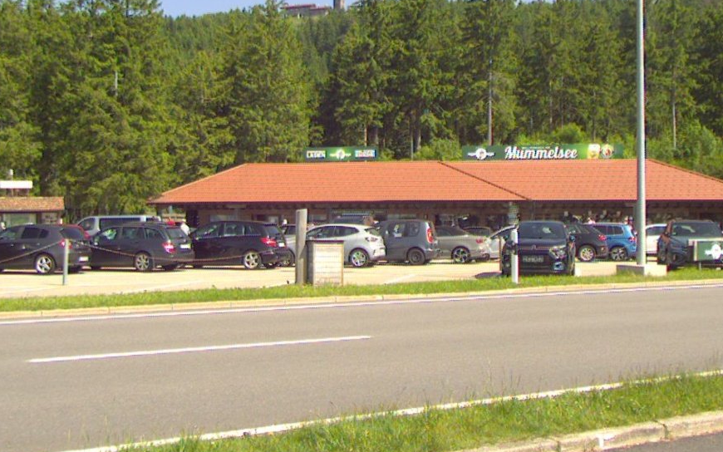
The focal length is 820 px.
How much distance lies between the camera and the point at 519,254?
20851 millimetres

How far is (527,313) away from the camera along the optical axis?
12.2m

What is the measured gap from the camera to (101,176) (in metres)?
54.8

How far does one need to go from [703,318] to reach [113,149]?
157 ft

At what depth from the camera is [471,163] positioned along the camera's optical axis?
58.5 meters

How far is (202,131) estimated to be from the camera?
77012 mm

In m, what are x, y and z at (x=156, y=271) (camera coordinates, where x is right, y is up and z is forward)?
(-5.58, -1.18, 21.86)

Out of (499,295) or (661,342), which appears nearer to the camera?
(661,342)

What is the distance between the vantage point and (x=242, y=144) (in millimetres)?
78107

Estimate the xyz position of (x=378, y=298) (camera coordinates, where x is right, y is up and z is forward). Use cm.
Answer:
(25, -117, 1379)

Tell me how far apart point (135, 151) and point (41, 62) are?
1170 centimetres

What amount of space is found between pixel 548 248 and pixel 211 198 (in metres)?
40.4

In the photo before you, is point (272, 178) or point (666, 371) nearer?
point (666, 371)

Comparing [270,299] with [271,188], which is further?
[271,188]

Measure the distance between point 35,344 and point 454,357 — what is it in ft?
14.6

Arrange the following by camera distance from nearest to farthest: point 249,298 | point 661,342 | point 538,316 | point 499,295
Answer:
point 661,342 → point 538,316 → point 249,298 → point 499,295

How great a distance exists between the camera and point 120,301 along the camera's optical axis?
1226 cm

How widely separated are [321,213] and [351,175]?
7.54 meters

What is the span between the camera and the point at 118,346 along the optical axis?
28.1 feet

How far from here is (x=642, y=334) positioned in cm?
1047

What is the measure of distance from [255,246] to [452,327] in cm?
1589

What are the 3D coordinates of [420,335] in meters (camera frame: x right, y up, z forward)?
(0.69, -1.25, 9.92)

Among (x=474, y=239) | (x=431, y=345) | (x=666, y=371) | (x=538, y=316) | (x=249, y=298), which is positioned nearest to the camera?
(x=666, y=371)
